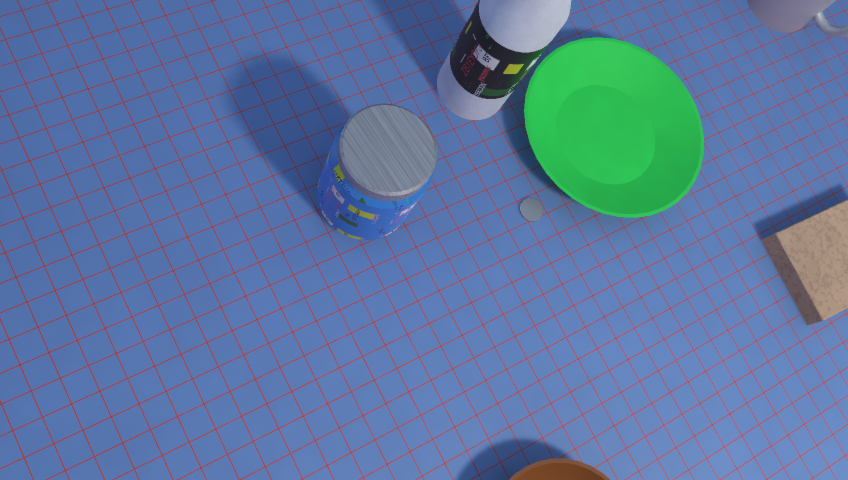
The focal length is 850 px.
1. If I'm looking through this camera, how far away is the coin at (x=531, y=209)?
69.3 centimeters
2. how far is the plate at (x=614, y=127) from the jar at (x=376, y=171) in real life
26.6 centimeters
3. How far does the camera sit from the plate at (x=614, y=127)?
73.4 centimeters
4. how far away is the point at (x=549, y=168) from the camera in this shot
68.7 centimeters
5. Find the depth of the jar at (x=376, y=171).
56.2 centimeters
